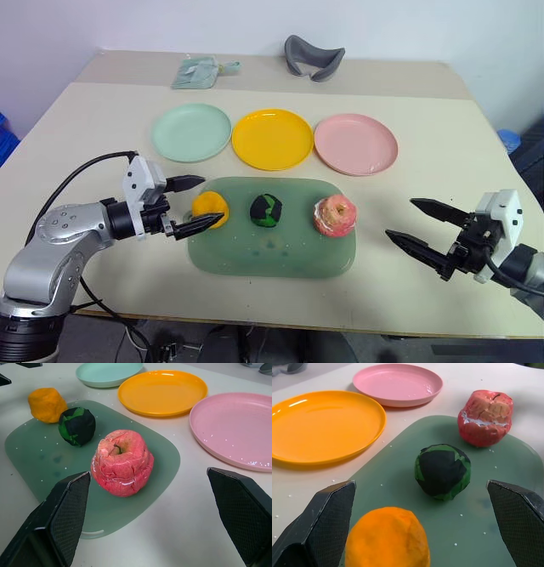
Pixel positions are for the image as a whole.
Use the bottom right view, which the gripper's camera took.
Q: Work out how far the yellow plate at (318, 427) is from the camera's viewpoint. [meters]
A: 0.309 meters
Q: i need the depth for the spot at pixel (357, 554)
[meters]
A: 0.123 meters
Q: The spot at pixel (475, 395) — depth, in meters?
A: 0.260 meters
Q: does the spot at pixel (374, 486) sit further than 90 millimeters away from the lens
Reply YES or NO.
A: YES
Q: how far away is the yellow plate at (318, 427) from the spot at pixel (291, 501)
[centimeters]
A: 14.7 centimeters
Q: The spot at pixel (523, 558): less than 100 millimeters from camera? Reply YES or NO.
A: YES
